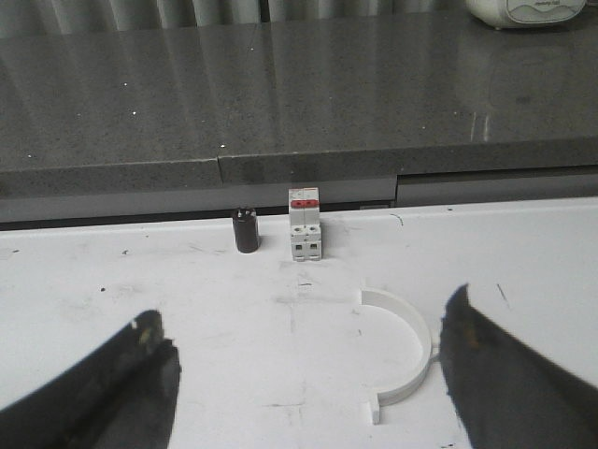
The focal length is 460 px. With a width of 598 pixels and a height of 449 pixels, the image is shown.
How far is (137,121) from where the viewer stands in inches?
26.40

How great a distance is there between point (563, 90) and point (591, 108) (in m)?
0.06

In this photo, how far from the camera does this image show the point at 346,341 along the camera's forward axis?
1.493 ft

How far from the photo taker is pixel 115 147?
1.993 ft

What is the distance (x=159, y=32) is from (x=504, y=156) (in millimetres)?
814

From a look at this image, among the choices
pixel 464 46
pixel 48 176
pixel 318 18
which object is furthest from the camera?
pixel 318 18

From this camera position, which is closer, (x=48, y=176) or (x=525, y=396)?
(x=525, y=396)

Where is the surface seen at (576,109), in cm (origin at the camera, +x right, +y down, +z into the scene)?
(36.6, -13.5, 60.6)

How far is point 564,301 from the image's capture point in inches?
18.84

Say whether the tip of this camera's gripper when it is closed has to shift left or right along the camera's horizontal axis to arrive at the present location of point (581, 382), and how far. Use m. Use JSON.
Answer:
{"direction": "right", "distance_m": 0.045}

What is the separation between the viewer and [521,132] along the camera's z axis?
0.57 m

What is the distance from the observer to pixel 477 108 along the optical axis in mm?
628

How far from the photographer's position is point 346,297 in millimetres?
501

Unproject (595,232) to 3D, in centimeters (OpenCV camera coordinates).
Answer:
(36.1, 2.3, 55.9)

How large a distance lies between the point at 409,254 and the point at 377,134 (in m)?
0.16

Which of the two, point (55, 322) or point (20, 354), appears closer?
point (20, 354)

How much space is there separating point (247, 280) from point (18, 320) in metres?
0.25

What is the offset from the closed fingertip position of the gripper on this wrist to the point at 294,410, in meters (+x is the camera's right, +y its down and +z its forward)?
(-0.004, 0.138, 0.285)

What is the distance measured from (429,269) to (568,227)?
19.2cm

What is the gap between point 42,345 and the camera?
473mm

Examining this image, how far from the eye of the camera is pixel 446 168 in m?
0.58

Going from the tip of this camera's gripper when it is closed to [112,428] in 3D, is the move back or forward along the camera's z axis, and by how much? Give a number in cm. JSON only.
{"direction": "back", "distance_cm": 3.4}

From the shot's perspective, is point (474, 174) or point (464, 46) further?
point (464, 46)

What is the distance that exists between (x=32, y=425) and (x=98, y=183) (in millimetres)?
567

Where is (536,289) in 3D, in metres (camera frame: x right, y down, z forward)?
(0.256, 0.080, 0.494)

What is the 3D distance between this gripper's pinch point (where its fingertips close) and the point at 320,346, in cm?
35.0

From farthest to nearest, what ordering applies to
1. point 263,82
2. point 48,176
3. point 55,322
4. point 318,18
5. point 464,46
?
point 318,18 → point 464,46 → point 263,82 → point 48,176 → point 55,322
